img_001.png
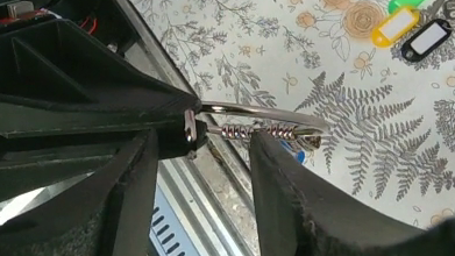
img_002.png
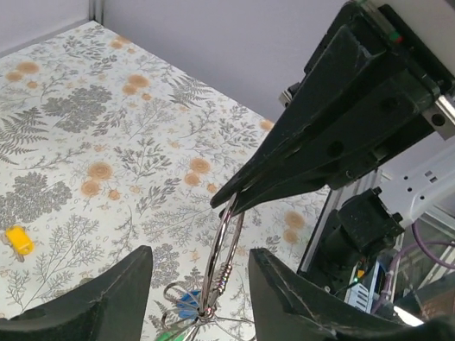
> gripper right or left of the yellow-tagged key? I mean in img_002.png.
right
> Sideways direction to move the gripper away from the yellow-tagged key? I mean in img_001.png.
left
